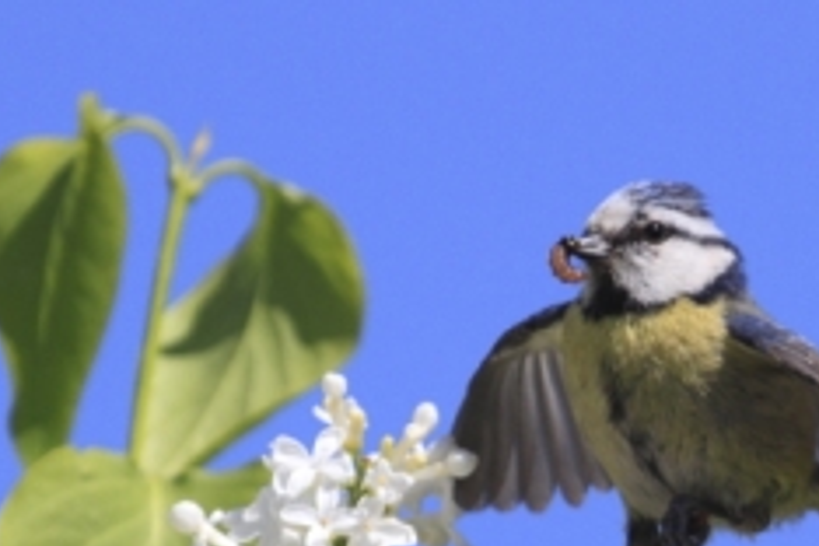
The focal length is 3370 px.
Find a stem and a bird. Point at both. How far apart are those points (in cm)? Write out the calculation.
Stem: pixel (162, 295), depth ≈ 55.5 cm
Bird: pixel (705, 414), depth ≈ 60.5 cm
Gap across the image ≈ 9.4 cm
Depth gap = 60.5 - 55.5 = 5.0 cm
Distance = sqrt(gap across the image^2 + depth gap^2) = sqrt(9.4^2 + 5.0^2) = 10.6 cm
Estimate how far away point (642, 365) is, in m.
0.611
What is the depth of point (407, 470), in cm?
46.8
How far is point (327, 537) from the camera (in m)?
0.457
